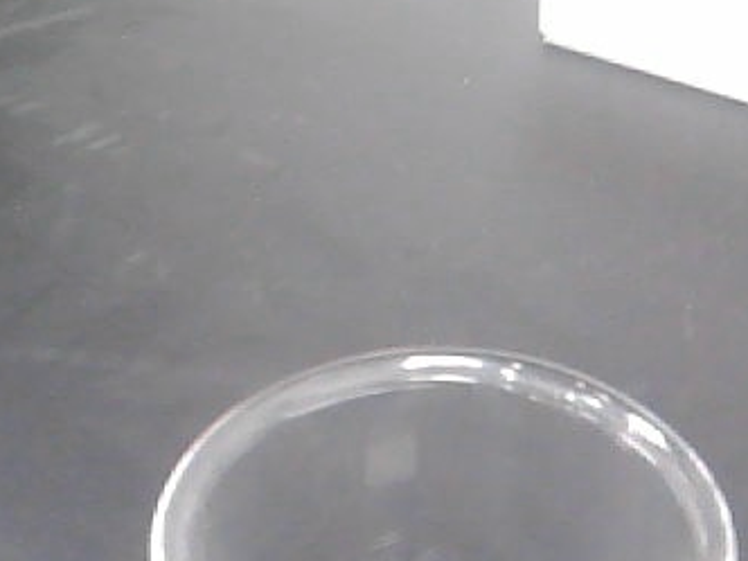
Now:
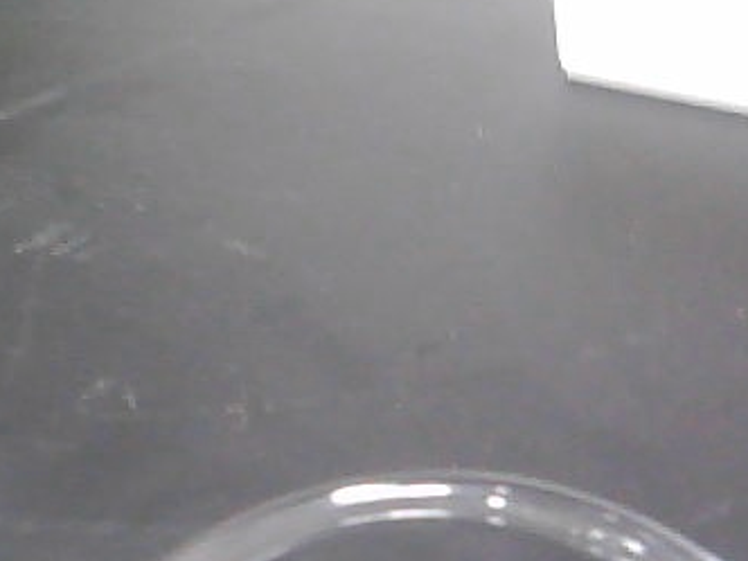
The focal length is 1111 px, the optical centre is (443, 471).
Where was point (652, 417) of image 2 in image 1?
[592, 320]
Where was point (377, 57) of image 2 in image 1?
[378, 6]
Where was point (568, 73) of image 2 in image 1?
[546, 37]
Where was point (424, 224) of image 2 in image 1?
[414, 153]
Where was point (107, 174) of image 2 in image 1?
[133, 85]
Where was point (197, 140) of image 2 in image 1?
[214, 64]
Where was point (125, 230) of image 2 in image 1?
[151, 135]
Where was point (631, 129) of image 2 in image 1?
[597, 91]
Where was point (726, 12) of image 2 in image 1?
out of view
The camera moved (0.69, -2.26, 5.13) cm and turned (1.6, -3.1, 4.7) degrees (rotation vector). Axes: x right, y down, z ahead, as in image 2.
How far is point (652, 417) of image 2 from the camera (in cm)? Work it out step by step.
Match in image 1: (592, 320)
Lens distortion: small
With the camera's turn undone = (592, 320) rotated by (-1.6, 3.1, -4.7) degrees = (641, 336)
Disparity in y = 336 - 417 = -81 px
Pixels from centre = 336 - 471 = -135 px
Depth = (focal length * move down - pixels from centre * move ahead) / disparity = (1111 * (-2.26) - (-135) * 5.13) / (-81) = (-2510.86 - (-692.55)) / (-81) = -1818.31 / (-81) = 22.4 cm
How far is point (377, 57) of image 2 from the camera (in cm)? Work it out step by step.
Match in image 1: (378, 6)
Lens distortion: small
With the camera's turn undone = (378, 6) rotated by (-1.6, 3.1, -4.7) degrees = (402, 47)
Disparity in x = 402 - 377 = 25 px
Pixels from centre = 402 - 443 = -41 px
Depth = (focal length * move right - pixels from centre * move ahead) / disparity = (1111 * 0.69 - (-41) * 5.13) / 25 = (766.59 - (-210.33)) / 25 = 976.92 / 25 = 39.1 cm
